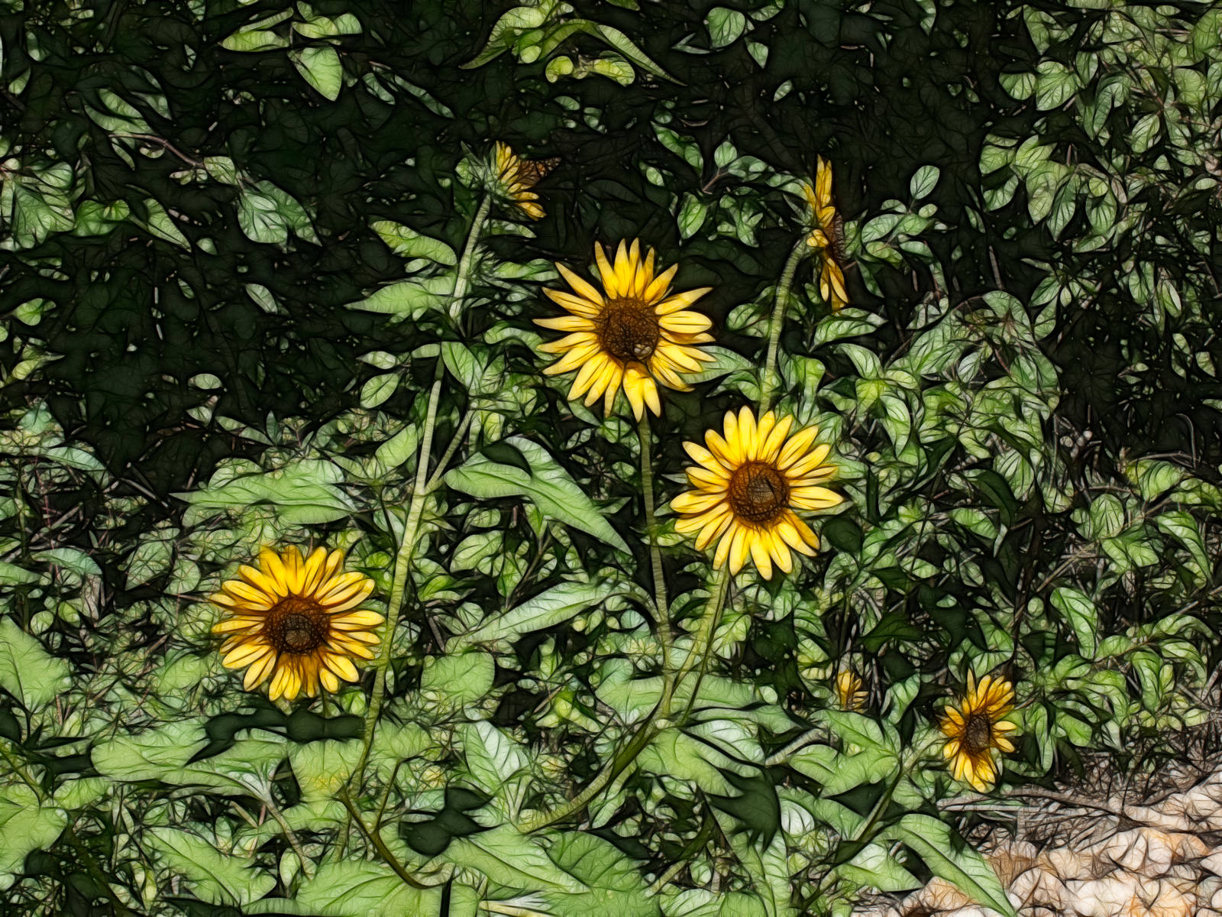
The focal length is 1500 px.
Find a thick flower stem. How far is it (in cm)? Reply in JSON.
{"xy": [401, 580], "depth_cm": 73.1}
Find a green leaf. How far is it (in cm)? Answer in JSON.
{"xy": [535, 488], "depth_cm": 71.9}
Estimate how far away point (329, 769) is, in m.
0.726
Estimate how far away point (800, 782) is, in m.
0.777
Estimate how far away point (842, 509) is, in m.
0.771
